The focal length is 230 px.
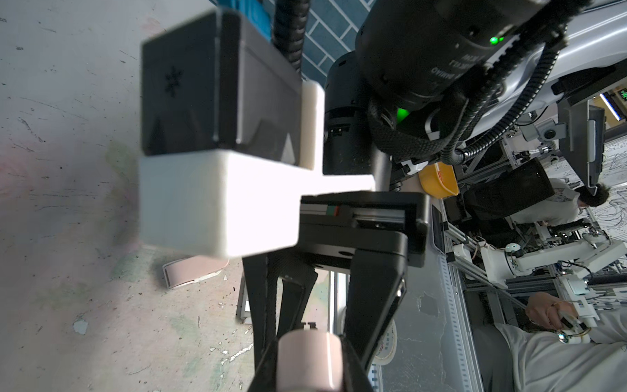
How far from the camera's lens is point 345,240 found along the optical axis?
11.5cm

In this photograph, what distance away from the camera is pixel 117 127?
11.10 inches

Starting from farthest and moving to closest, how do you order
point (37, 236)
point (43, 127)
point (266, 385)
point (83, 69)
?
1. point (83, 69)
2. point (43, 127)
3. point (37, 236)
4. point (266, 385)

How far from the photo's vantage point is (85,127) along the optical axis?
0.261 metres

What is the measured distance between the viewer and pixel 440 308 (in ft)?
2.026

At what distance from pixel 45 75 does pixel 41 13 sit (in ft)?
0.258

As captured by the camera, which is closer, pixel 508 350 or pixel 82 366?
pixel 82 366

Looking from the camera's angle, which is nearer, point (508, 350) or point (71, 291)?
point (71, 291)

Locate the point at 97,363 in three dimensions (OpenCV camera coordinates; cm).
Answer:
(-19.7, 14.2, 19.6)

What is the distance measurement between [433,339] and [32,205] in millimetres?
719

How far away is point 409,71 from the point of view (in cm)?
11.6

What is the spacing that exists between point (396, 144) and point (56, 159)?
325mm

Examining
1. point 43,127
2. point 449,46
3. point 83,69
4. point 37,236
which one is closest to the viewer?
point 449,46

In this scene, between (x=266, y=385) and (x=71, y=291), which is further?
(x=71, y=291)

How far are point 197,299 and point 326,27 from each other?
0.590m

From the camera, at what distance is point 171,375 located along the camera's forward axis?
223 mm

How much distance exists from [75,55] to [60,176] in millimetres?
149

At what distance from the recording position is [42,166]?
0.740 ft

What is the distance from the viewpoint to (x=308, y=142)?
0.226 feet

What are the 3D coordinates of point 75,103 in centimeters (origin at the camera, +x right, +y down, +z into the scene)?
(-26.9, -9.8, 26.4)

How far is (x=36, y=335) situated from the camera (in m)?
0.180

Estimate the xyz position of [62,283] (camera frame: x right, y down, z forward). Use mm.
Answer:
(-232, 75, 202)

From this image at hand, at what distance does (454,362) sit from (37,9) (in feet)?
3.099
